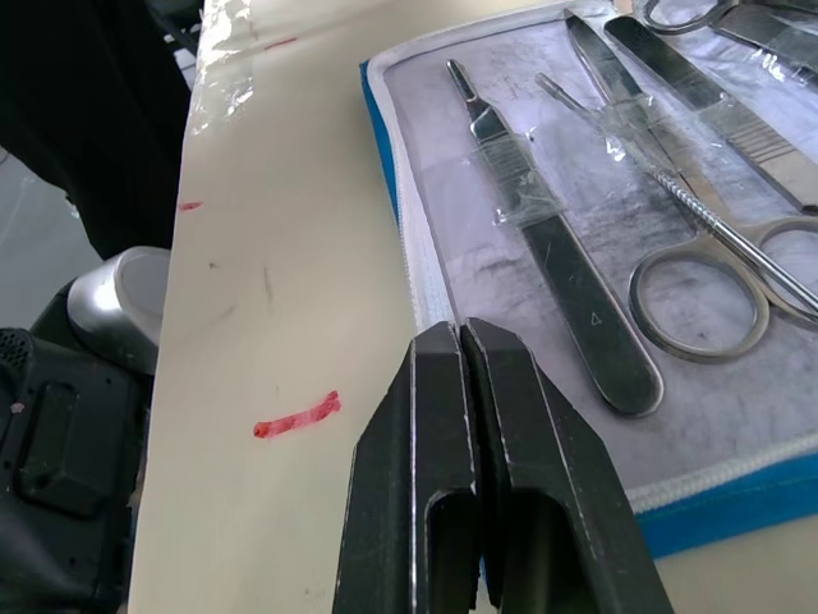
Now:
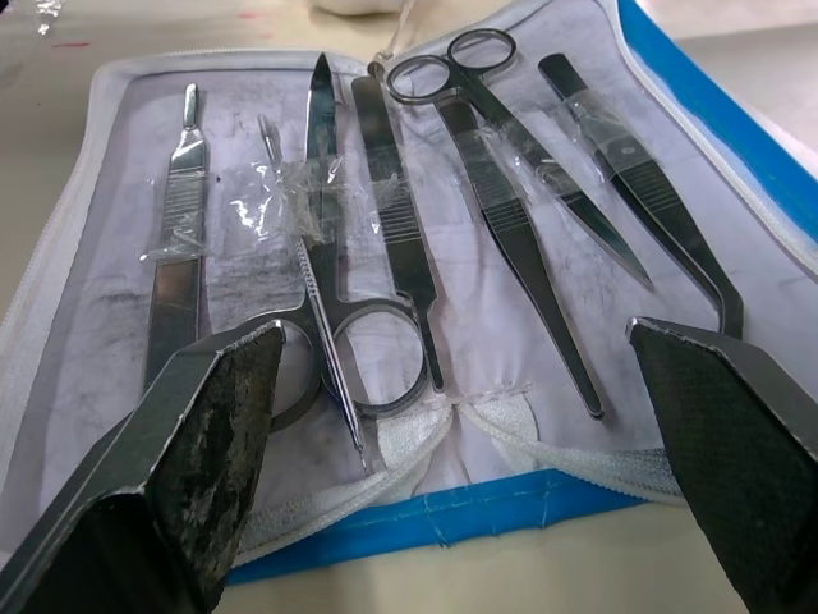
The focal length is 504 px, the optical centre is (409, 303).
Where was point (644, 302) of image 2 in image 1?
out of view
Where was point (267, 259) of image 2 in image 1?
[626, 202]
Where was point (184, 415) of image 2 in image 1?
on the gripper
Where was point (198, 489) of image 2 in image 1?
on the gripper
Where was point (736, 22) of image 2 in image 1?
out of view
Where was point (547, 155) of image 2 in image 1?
out of view
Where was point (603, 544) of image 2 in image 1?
out of view
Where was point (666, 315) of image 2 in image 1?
out of view
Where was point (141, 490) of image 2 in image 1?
on the gripper
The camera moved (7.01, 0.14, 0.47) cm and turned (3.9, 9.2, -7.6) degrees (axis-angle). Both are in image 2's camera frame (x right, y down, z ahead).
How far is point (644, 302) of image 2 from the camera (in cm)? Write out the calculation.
Match in image 1: out of view, so can't triangulate
Estimated depth ~ 11.0 cm
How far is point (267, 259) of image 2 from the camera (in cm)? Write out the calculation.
Match in image 1: (626, 202)
Lens distortion: small
Without the rotation = (626, 202) rotated by (-3.9, -9.2, 7.6) degrees = (543, 264)
Parallax in x = 543 - 267 = 276 px
Pixels from centre = 543 - 409 = 134 px
Depth = (focal length * move right - pixels from centre * move ahead) / parallax = (504 * 7.01 - 134 * 0.47) / 276 = (3533.04 - 62.98) / 276 = 3470.06 / 276 = 12.6 cm
